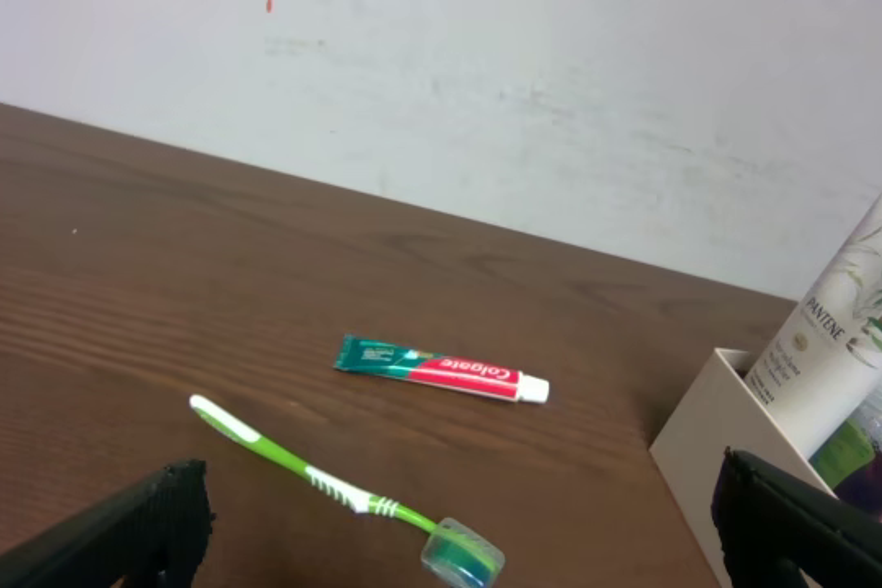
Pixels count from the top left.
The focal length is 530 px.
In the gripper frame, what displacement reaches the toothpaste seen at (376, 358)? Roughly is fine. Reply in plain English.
In the gripper's frame, the offset from the fingertips to the toothpaste seen at (376, 358) is 2 in left, 5 in down and 9 in forward.
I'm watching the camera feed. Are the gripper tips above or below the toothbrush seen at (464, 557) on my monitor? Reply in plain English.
The gripper tips appear above the toothbrush seen at (464, 557) in the image.
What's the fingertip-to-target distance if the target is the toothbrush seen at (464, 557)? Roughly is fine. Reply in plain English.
The toothbrush seen at (464, 557) is located 7 in from the end effector's fingertips.
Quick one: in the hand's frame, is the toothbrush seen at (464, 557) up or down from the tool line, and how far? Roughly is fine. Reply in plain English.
The up/down offset of the toothbrush seen at (464, 557) from the tool axis, in the tool frame, is 6 in down.
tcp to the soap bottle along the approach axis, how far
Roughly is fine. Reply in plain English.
Along where the gripper points, the separation between its tips and the soap bottle is 5 in.
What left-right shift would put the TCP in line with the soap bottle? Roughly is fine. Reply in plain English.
The left/right gap between the gripper fingers and the soap bottle measures 8 in right.
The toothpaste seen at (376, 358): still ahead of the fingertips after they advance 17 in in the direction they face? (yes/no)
no
